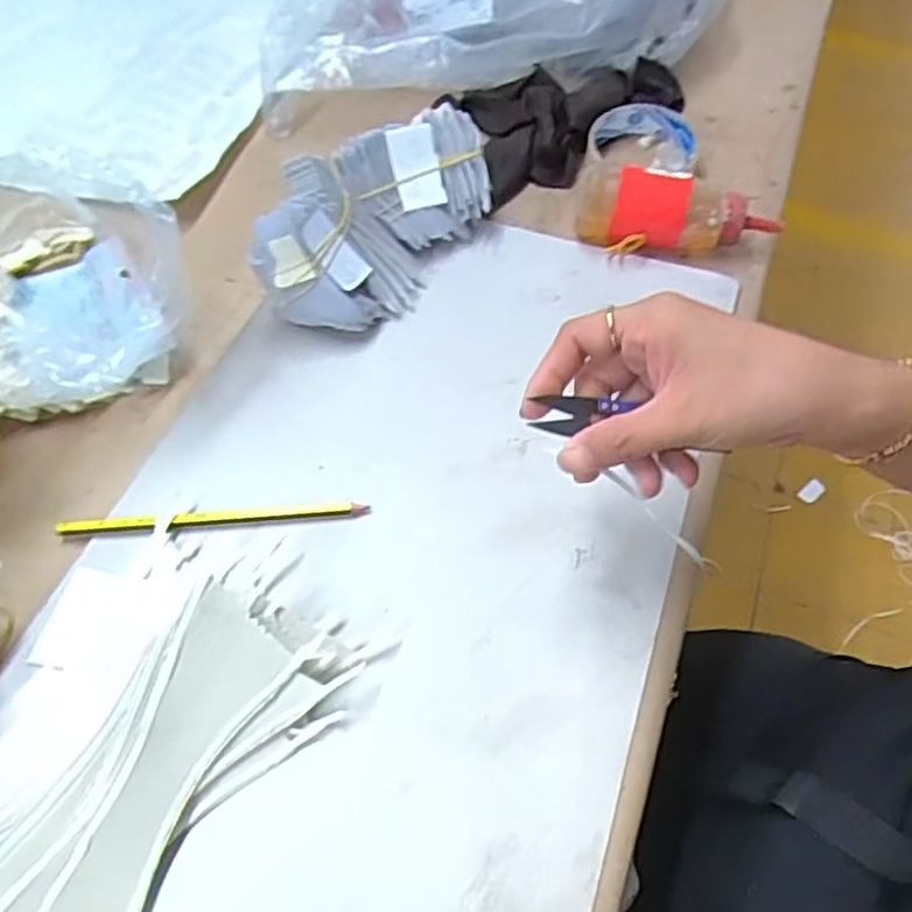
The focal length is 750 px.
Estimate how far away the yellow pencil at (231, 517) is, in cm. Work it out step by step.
Edge pixels: (54, 531), (370, 507)
True size across the view ≈ 17.5 cm
Size in the image = √((370 − 54)² + (531 − 507)²) = 317 px
Depth = focal length × true size ÷ size in the image = 750 × 17.5 ÷ 317 = 41.4 cm
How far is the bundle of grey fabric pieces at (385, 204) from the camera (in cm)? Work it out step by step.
Edge pixels: (254, 269), (489, 179)
True size across the view ≈ 17.2 cm
Size in the image = √((489 − 254)² + (269 − 179)²) = 252 px
Depth = focal length × true size ÷ size in the image = 750 × 17.2 ÷ 252 = 51.2 cm
